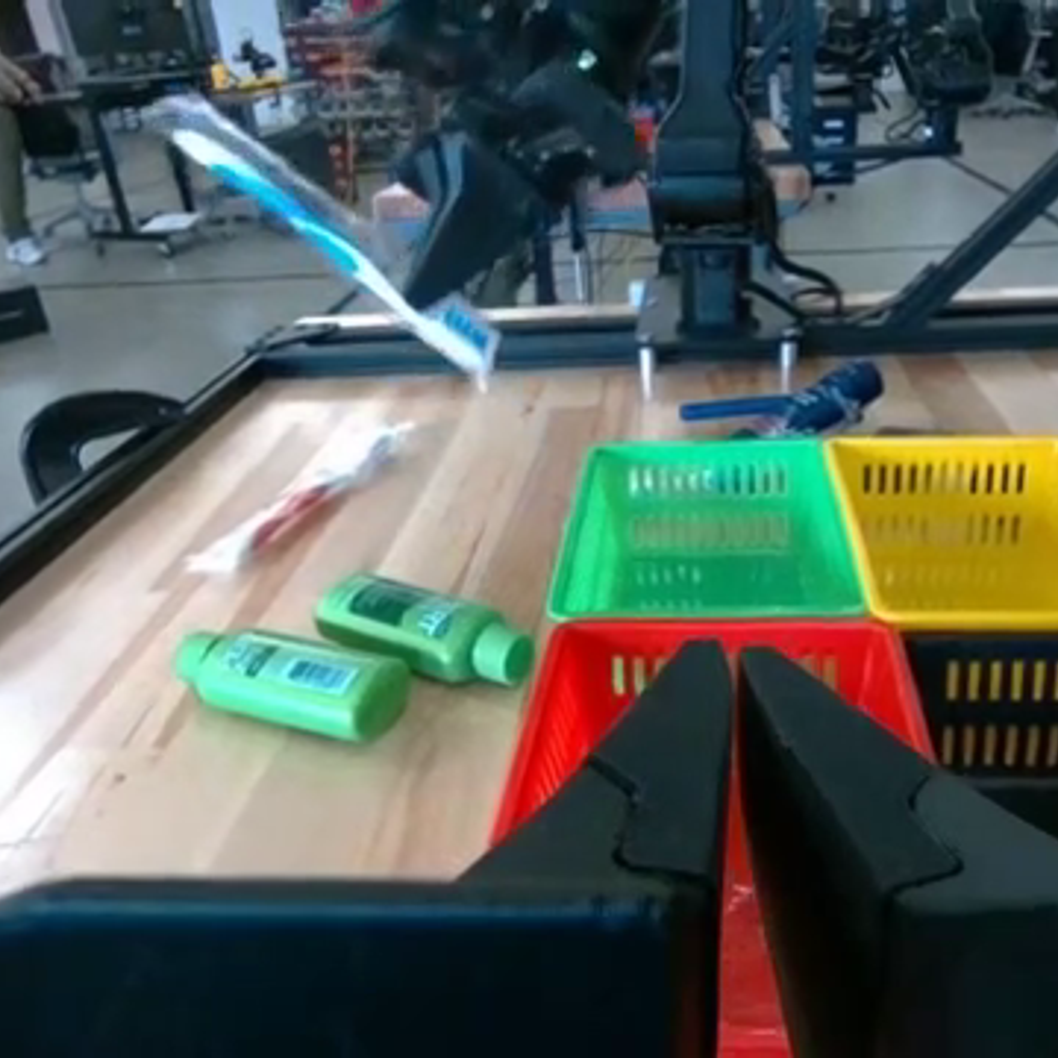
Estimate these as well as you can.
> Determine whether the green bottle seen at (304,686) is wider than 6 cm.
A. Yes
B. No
B
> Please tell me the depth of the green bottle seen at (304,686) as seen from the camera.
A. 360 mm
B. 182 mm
A
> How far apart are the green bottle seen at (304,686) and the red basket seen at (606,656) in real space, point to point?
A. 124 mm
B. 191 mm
A
